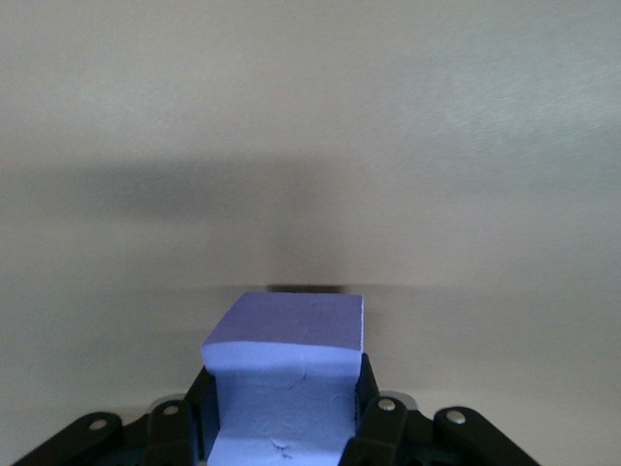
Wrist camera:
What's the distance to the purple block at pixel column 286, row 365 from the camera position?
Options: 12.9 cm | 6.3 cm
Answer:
12.9 cm
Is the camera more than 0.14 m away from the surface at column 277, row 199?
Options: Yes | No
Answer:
Yes
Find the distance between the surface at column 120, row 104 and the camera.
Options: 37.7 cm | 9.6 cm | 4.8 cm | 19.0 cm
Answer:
19.0 cm
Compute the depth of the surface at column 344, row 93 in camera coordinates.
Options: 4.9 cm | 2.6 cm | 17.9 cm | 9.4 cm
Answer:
17.9 cm
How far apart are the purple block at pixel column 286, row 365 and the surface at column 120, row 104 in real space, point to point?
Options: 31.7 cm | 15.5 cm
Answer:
15.5 cm
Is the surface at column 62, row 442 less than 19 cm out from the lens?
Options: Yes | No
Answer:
Yes
